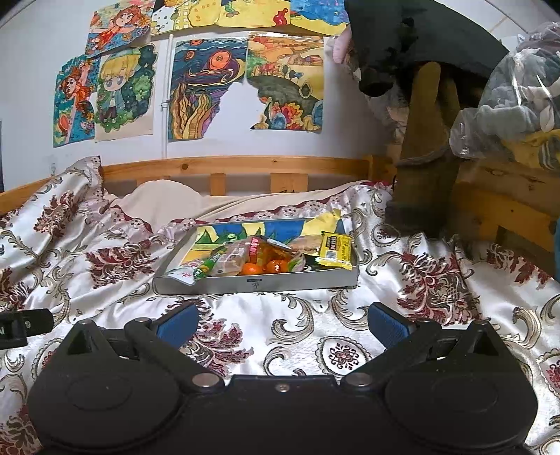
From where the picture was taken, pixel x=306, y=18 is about 64.2 centimeters away.
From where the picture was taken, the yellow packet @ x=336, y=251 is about 41.3 centimeters away.
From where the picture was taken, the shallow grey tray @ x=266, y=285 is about 40.1 centimeters away.
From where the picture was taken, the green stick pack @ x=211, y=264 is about 41.7 centimeters away.
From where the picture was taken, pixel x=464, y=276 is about 31.4 centimeters away.
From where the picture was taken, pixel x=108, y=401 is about 3.9 centimeters away.
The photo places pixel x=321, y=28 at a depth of 66.4 centimeters.
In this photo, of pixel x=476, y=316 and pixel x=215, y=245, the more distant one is pixel x=215, y=245.
